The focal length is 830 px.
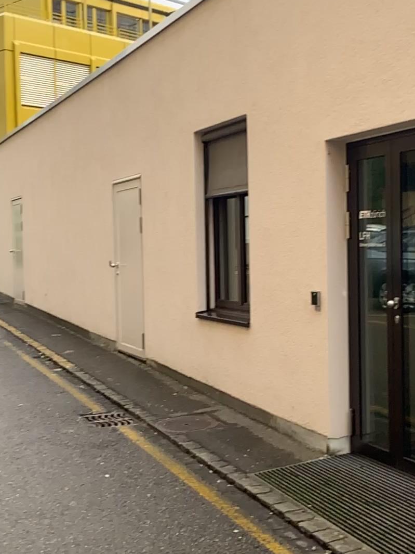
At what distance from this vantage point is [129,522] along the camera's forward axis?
457 centimetres

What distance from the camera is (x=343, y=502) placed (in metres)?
4.73

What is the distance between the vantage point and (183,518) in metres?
4.61

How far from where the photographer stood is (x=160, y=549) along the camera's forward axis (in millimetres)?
4179

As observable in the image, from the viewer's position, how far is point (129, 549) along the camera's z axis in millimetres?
4176
